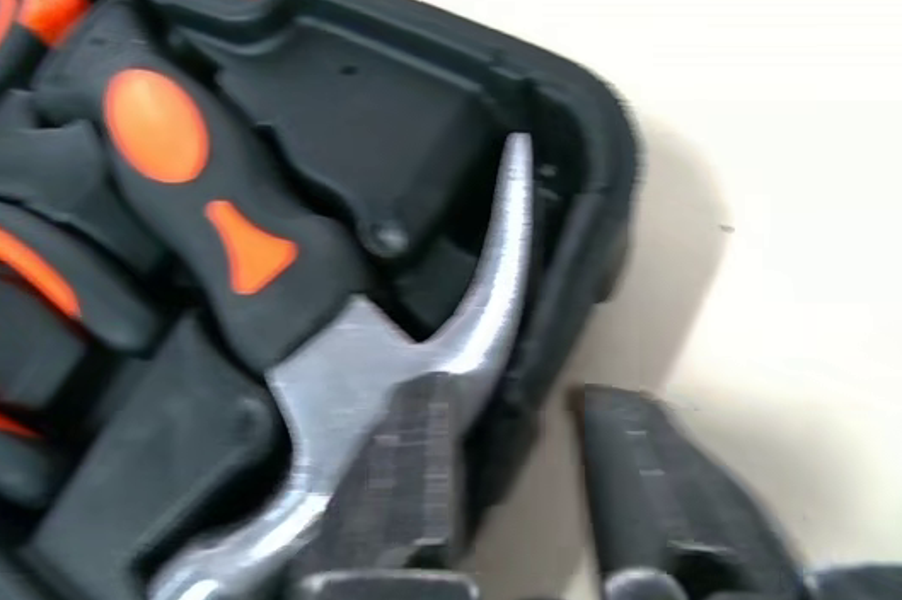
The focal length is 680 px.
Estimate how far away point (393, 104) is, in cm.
13.1
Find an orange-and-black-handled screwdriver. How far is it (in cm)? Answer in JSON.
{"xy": [277, 268], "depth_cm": 12.1}
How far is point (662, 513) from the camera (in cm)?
6.5
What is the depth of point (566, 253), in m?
0.11
